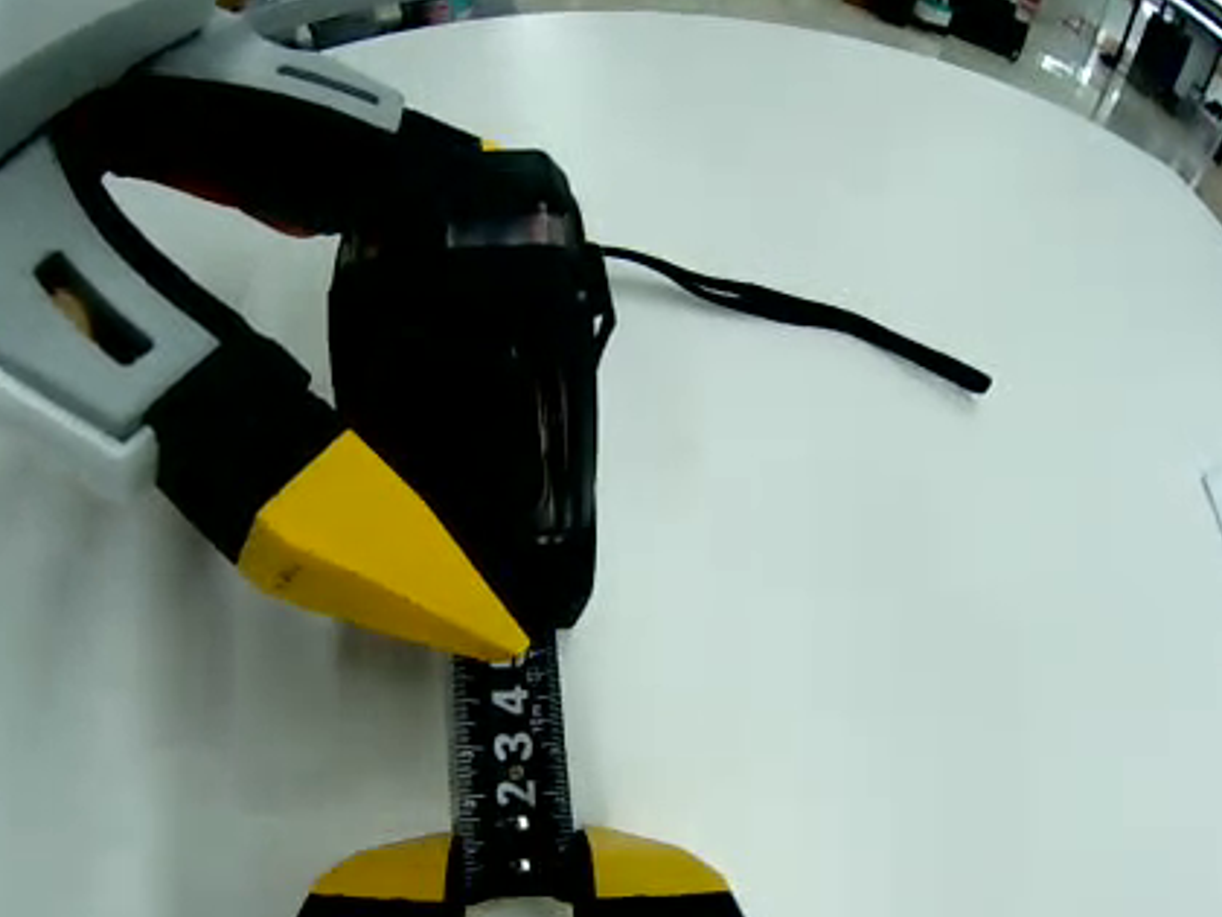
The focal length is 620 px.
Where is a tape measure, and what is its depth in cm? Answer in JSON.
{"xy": [513, 822], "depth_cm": 10.9}
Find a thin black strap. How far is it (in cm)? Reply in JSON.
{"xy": [746, 298], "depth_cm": 17.8}
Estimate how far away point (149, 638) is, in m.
0.147
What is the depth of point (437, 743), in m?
0.132
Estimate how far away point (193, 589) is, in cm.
15.3
